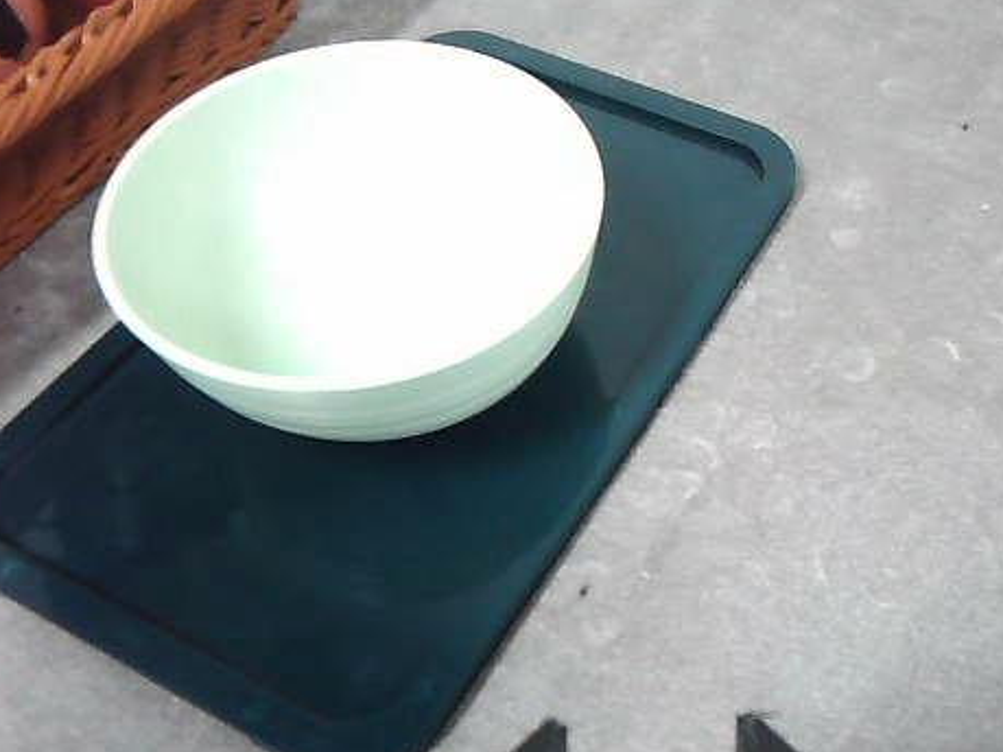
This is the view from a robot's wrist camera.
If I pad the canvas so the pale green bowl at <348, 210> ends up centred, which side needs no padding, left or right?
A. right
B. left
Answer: A
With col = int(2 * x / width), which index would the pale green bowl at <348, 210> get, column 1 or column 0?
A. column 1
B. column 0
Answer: B
